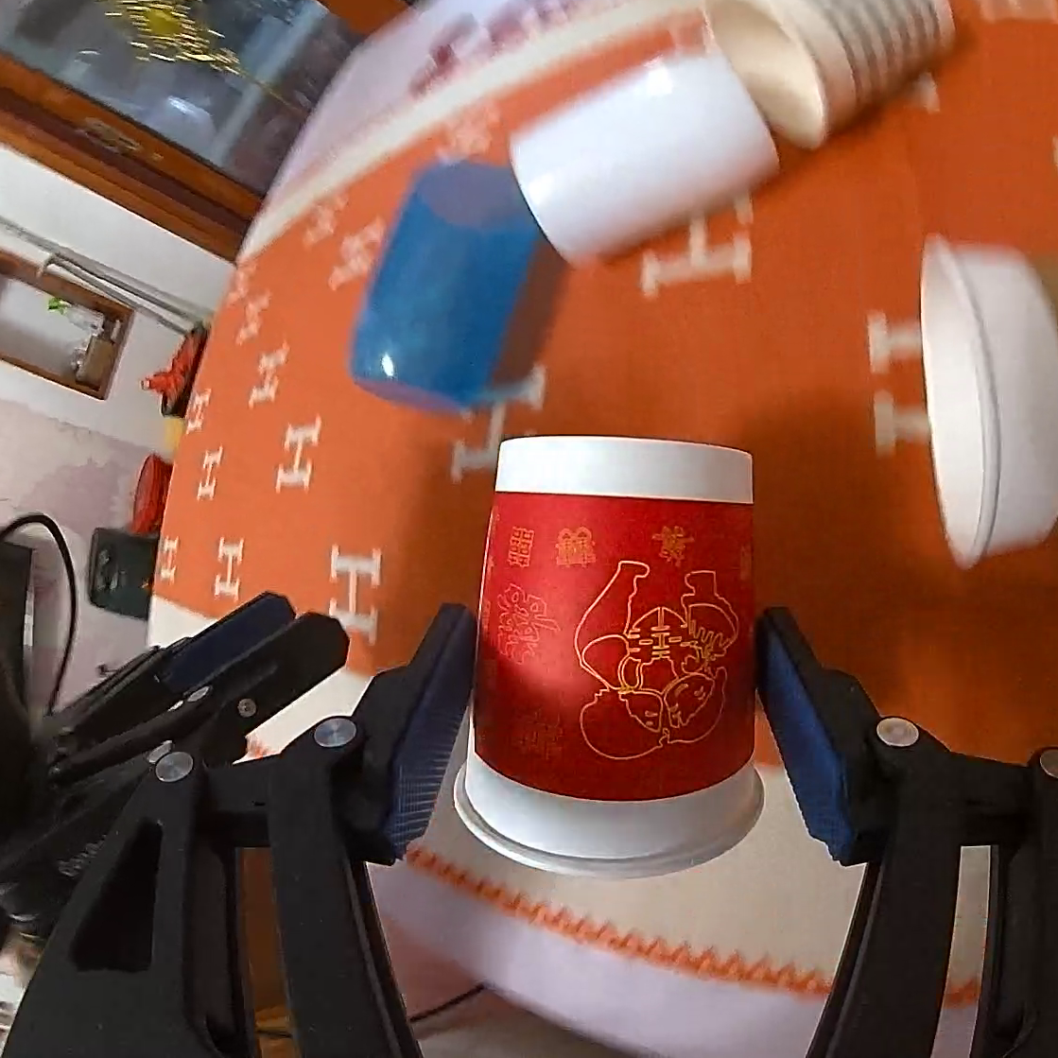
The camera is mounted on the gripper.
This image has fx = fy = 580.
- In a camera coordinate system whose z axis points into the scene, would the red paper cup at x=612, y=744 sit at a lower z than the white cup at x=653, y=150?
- yes
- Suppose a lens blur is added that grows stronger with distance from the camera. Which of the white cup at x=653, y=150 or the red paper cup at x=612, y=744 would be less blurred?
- the red paper cup
